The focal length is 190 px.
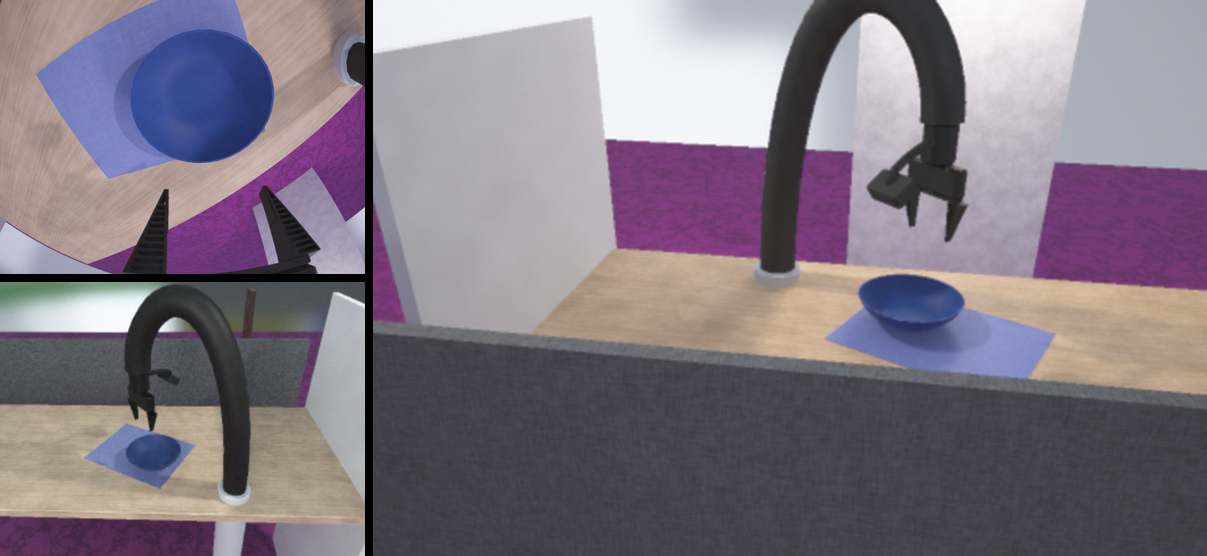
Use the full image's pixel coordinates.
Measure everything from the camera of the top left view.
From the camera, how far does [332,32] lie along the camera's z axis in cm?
19.2

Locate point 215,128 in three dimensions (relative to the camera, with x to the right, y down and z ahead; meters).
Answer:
(0.048, -0.013, 0.269)

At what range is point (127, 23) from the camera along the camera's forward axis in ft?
0.63

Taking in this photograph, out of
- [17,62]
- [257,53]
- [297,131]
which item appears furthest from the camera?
[297,131]

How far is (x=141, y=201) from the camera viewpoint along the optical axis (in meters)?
0.38

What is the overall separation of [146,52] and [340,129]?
192.5 centimetres

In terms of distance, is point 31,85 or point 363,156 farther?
point 363,156

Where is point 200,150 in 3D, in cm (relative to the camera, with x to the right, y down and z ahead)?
(2.6, 1.9, 26.6)

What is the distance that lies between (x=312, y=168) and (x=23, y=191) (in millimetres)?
2149

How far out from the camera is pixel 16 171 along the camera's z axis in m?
0.33

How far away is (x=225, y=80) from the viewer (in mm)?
235

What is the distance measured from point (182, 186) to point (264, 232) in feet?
5.64

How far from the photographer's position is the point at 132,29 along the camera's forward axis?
19.8cm

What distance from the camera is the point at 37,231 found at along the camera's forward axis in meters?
0.51

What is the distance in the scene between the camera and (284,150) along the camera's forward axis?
0.31 m

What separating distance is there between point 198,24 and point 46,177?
416mm
